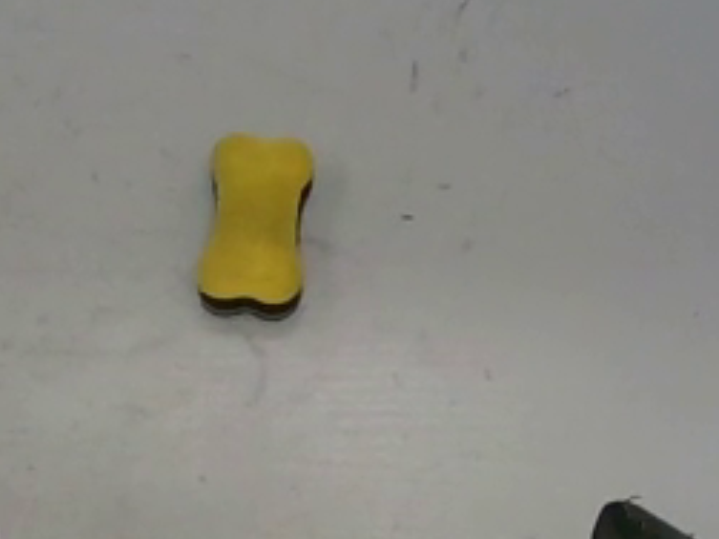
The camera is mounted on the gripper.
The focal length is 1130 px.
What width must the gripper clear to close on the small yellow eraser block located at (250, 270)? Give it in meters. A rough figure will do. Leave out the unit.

0.03

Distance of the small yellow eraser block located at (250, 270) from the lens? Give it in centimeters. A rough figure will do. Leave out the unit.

42

